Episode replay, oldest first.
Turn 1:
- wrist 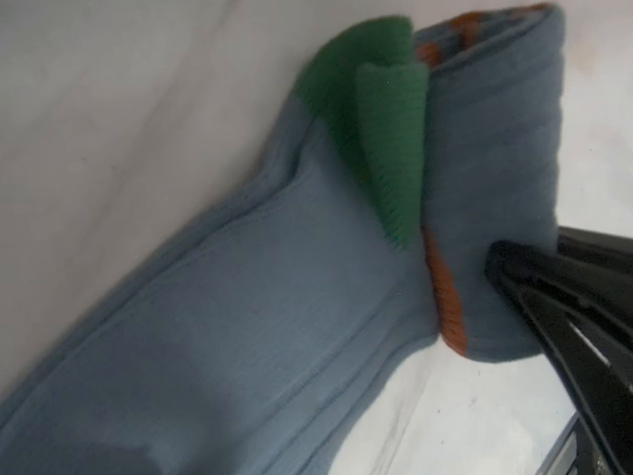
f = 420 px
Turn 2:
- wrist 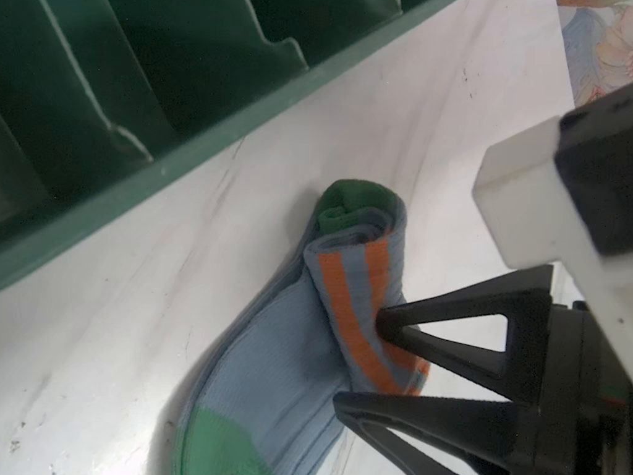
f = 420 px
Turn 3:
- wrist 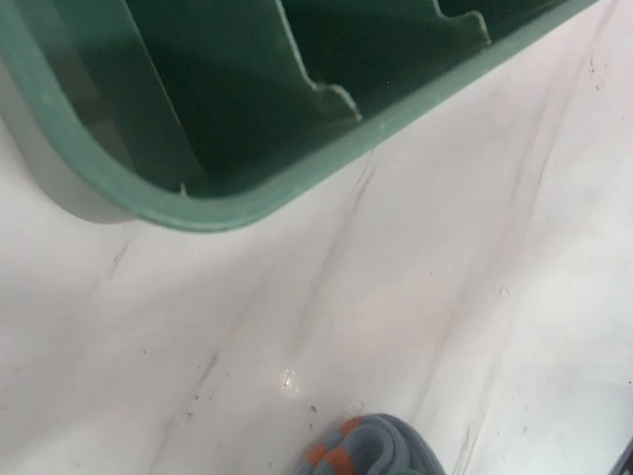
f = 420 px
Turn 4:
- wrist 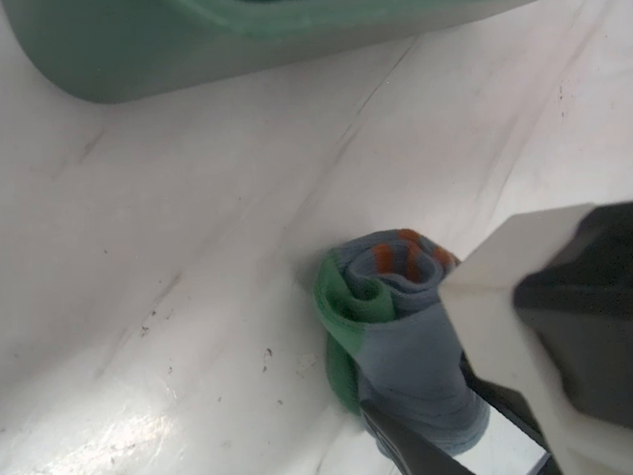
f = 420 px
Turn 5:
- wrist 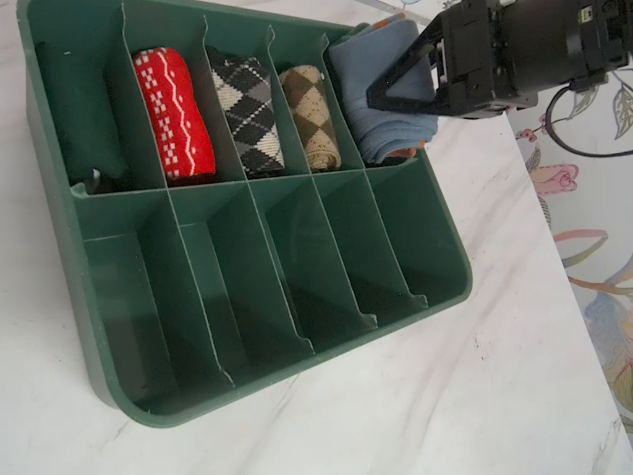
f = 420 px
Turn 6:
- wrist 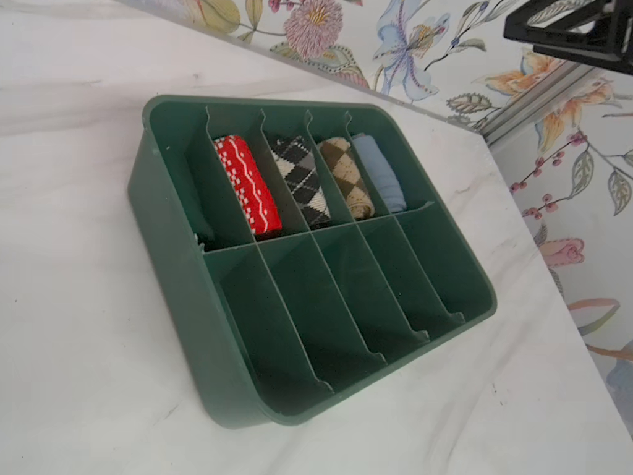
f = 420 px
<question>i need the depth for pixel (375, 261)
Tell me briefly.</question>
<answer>Somewhere near 15.3 in.</answer>
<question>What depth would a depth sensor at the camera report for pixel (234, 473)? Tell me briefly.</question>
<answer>It's about 11.3 in away.</answer>
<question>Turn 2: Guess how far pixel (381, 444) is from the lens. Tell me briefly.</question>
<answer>The depth is 7.4 in.</answer>
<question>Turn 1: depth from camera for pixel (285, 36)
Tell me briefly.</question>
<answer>Estimated at 4.5 in.</answer>
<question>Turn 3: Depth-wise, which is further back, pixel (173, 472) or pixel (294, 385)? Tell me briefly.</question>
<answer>It would be pixel (294, 385).</answer>
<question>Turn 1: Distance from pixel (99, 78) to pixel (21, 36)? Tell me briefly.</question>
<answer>Roughly 0.6 in.</answer>
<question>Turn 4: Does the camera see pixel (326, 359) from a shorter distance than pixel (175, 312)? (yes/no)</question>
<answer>No.</answer>
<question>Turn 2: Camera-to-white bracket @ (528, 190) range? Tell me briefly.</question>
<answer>I'd estimate 4.8 in.</answer>
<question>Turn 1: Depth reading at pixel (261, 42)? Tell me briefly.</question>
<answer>Somewhere near 4.3 in.</answer>
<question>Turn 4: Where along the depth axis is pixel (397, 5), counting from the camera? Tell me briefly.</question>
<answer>I'd say 3.7 in.</answer>
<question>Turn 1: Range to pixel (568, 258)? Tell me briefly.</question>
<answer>Approximately 5.2 in.</answer>
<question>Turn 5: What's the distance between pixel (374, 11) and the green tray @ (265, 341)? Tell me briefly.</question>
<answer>Somewhere around 19.2 in.</answer>
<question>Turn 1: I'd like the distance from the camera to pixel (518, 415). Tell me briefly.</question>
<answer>I'd estimate 10.1 in.</answer>
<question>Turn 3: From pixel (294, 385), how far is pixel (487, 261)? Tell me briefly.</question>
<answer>Estimated: 6.1 in.</answer>
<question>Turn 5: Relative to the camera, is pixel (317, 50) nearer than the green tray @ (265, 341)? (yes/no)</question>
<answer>No.</answer>
